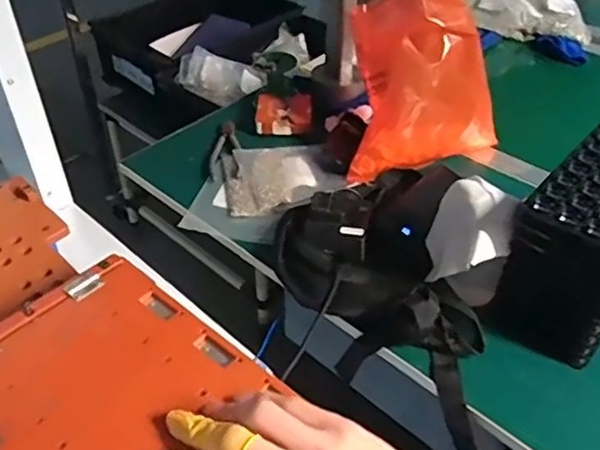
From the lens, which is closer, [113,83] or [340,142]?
[340,142]

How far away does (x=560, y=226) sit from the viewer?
51.0 centimetres

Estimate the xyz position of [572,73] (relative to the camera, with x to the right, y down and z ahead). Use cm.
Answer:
(46.9, -26.2, 101.3)

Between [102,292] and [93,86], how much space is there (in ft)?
3.933

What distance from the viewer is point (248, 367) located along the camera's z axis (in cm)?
39.9

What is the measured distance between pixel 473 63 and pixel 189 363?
0.532m

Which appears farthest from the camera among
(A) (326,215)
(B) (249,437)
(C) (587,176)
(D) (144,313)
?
(A) (326,215)

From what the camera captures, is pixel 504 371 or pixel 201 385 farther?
pixel 504 371

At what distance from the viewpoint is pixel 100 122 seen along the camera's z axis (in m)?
1.545

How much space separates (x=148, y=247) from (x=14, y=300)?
116.4 cm

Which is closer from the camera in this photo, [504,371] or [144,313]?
[144,313]

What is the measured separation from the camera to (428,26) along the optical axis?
66.8 centimetres

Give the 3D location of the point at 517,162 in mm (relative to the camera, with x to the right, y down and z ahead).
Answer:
(292, -86, 799)

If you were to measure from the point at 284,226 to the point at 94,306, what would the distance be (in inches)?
12.27

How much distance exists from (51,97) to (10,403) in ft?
4.329

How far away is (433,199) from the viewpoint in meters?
0.684

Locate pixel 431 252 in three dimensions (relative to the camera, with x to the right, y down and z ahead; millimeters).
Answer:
(143, 29, 650)

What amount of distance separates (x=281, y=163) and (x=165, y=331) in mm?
407

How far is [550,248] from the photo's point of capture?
0.531 meters

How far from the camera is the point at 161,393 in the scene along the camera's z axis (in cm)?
38.4

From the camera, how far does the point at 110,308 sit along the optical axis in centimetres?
43.3

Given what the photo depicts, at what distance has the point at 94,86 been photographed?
58.95 inches

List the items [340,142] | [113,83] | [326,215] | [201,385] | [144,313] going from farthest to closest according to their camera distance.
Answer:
[113,83]
[340,142]
[326,215]
[144,313]
[201,385]
